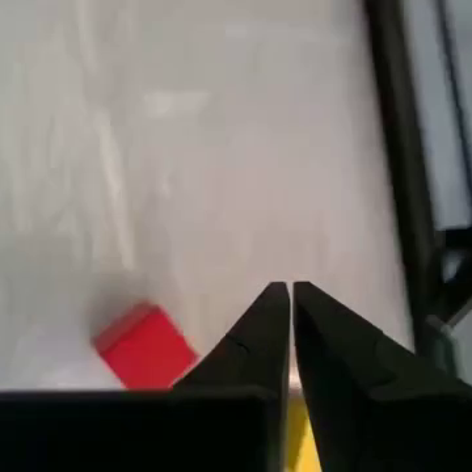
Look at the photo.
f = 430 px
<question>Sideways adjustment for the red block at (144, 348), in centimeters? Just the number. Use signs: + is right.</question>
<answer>-5.3</answer>
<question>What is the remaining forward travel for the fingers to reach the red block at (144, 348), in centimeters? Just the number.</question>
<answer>5.9</answer>
